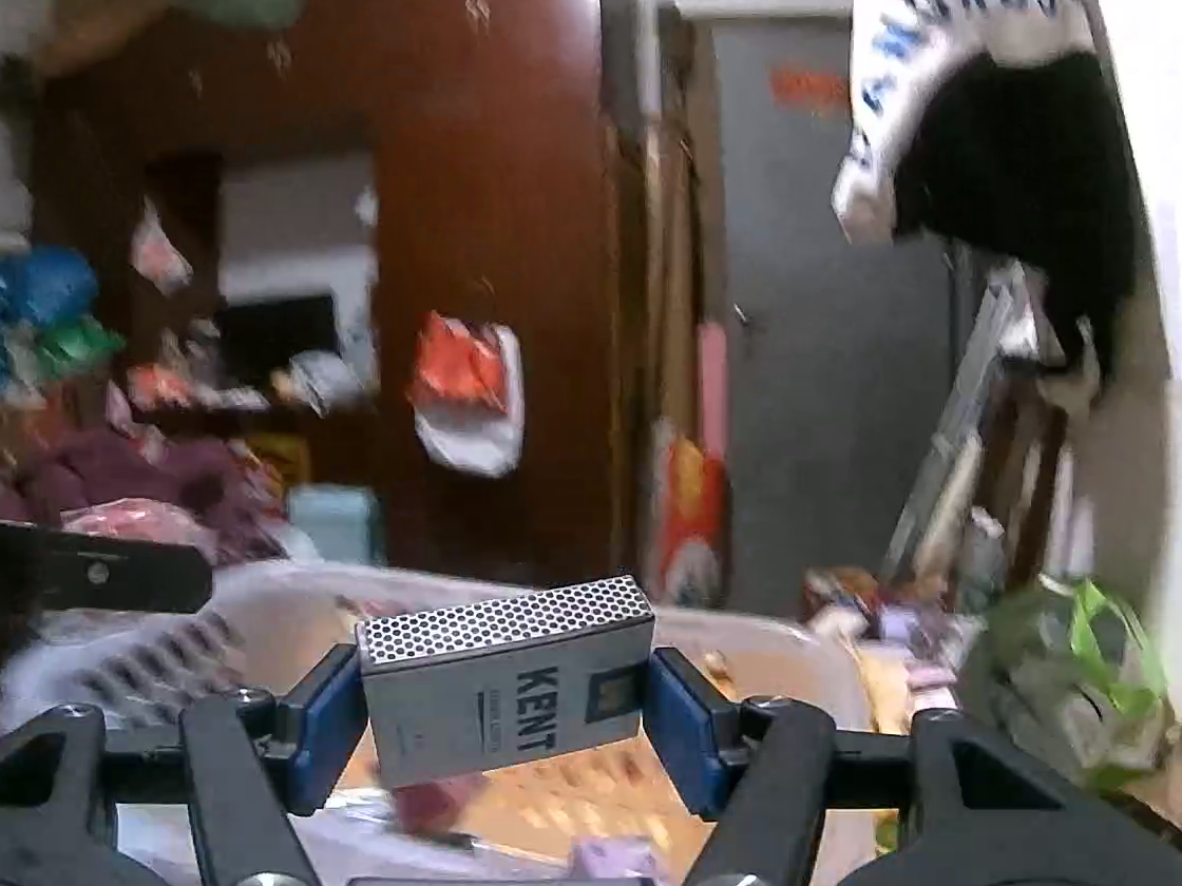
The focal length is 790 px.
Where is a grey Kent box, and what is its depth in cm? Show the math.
Location: (501, 686)
Edges: (367, 707), (649, 657)
Size in pixels = sqrt((649 - 367)^2 + (707 - 657)^2) = 286 px
Physical size: about 4.8 cm
Depth = focal length * physical size / size in pixels = 790 * 4.8 / 286 = 13.3 cm
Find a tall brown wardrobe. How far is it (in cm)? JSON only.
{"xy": [496, 216], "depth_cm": 236.4}
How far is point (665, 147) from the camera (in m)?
2.558
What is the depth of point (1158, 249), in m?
0.783
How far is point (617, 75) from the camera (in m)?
2.333
